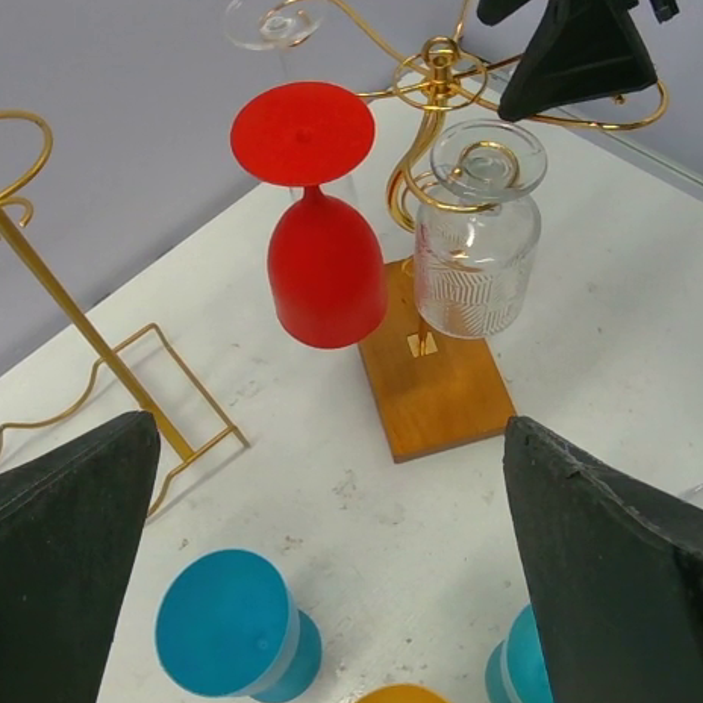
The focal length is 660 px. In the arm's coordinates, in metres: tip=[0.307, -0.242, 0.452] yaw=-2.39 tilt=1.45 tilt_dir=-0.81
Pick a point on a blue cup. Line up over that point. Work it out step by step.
Blue cup: at (240, 646)
Going straight down, the gripper lands at: (379, 669)
Gap right in the picture ≈ -0.083 m
Gap up in the picture ≈ -0.004 m
Picture right, in the arm's axes = (cos(yaw), sin(yaw)) = (cos(-2.39), sin(-2.39)) = (-0.731, -0.683)
Picture up, in the arm's axes = (-sin(yaw), cos(yaw)) = (0.683, -0.731)
Move = gap right × picture right + gap up × picture up = -0.083 × (-0.731, -0.683) + (-0.004) × (0.683, -0.731) = (0.058, 0.060) m
Goal = tip + move = (0.307, -0.242) + (0.058, 0.060) = (0.365, -0.182) m
Distance to move = √(0.058² + 0.060²) = 0.083 m
Lined up already (within 0.02 m)? 0.083 ≥ 0.02, so no
